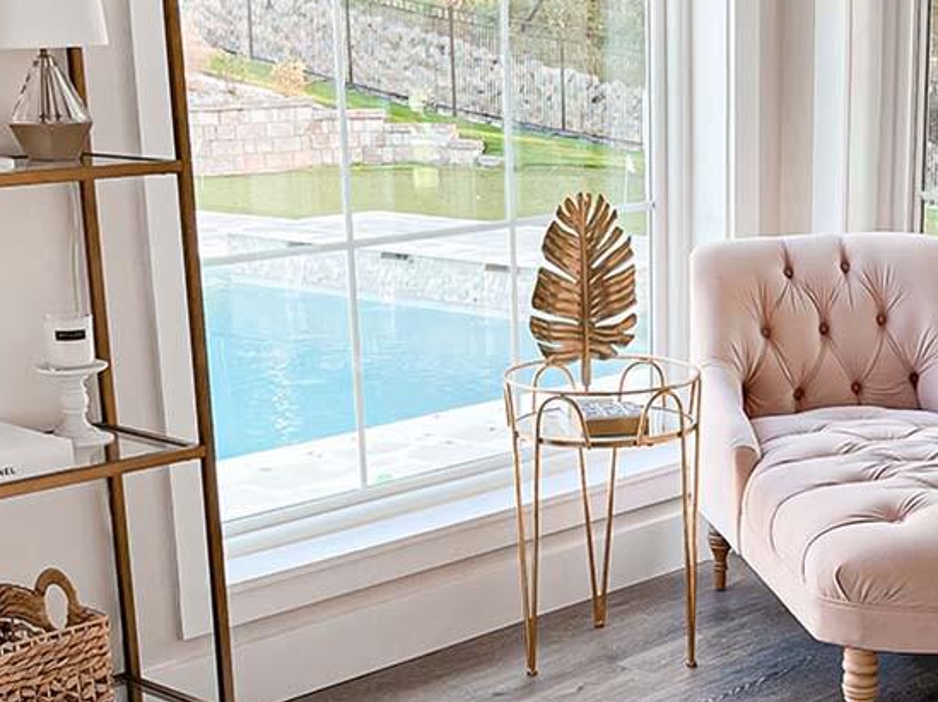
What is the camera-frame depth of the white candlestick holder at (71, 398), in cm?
298.8
